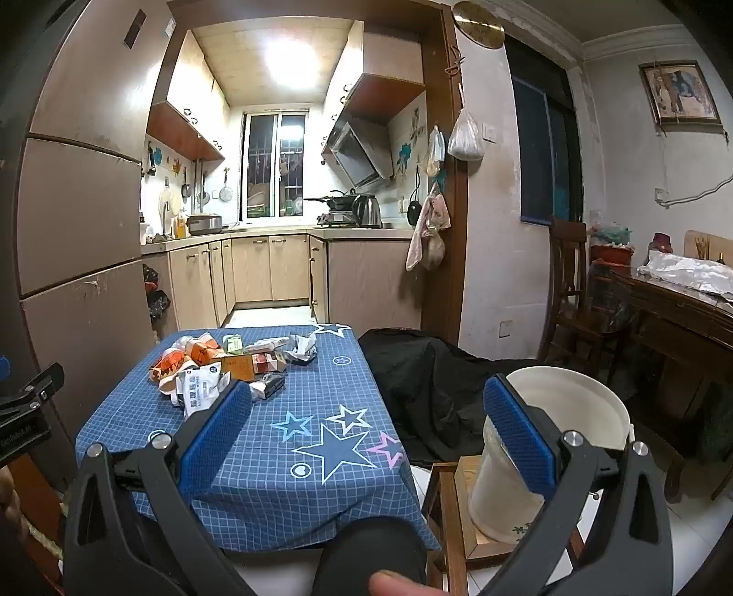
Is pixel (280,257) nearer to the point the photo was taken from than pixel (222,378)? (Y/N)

N

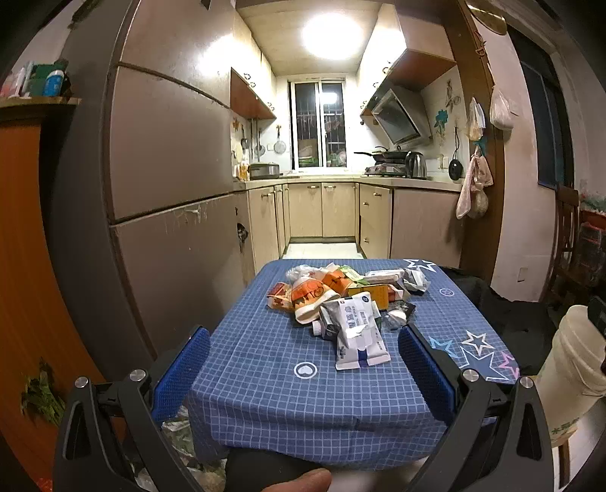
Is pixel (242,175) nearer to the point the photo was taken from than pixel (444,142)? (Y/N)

N

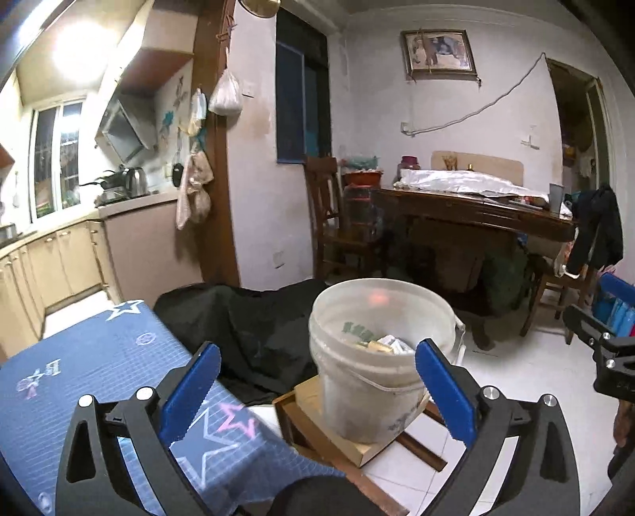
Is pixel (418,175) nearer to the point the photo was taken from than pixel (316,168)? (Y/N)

Y

